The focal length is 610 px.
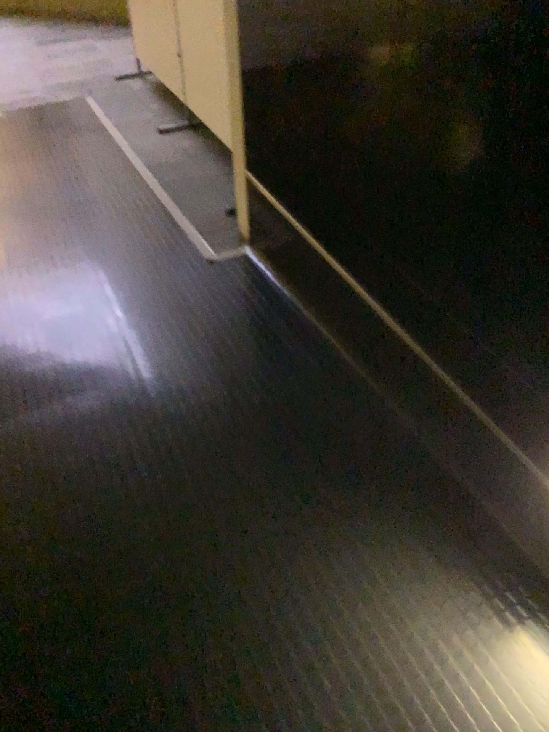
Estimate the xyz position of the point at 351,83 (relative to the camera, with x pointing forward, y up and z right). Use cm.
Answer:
(150, 68, 19)

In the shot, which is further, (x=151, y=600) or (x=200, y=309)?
(x=200, y=309)

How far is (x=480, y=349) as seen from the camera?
134cm

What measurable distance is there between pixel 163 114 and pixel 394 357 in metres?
3.29

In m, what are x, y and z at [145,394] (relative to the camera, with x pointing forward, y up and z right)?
(1.90, -0.11, -0.40)

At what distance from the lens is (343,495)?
5.12 ft

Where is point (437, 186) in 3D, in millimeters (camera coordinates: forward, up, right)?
(1303, 367, 350)

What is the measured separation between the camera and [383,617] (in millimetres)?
1294

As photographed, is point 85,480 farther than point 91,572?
Yes

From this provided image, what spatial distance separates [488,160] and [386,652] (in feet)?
3.22

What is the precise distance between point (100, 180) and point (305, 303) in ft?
5.88

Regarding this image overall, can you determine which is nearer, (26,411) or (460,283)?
(460,283)

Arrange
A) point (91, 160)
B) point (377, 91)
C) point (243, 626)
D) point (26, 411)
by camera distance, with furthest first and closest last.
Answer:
point (91, 160), point (26, 411), point (377, 91), point (243, 626)

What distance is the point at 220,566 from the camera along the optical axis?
1.42 meters

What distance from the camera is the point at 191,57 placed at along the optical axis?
3.52 m

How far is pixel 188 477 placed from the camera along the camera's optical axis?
163cm

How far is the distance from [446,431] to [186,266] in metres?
1.38

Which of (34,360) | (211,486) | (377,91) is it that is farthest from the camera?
(34,360)

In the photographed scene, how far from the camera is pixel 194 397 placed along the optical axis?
1.88m

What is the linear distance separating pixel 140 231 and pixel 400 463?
171 cm

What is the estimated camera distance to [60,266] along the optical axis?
257 centimetres

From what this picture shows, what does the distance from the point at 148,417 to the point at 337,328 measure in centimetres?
67

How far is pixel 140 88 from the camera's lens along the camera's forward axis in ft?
15.3
